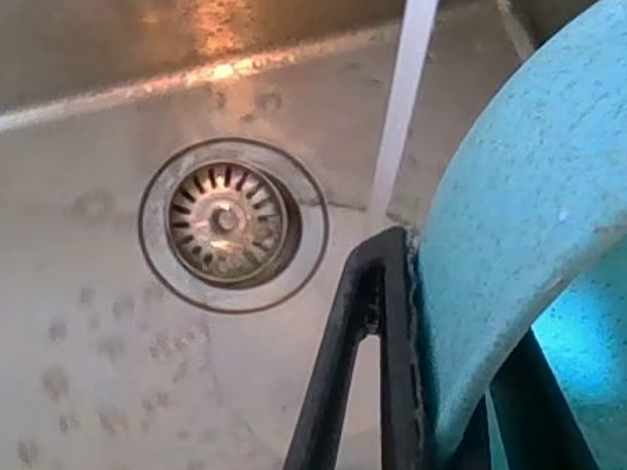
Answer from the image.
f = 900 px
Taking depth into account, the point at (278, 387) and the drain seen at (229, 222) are 108 millimetres apart.
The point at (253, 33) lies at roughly 579 millimetres from the camera.
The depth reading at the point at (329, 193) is 577 millimetres.
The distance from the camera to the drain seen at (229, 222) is 563 millimetres.
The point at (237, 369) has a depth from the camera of 531 millimetres.
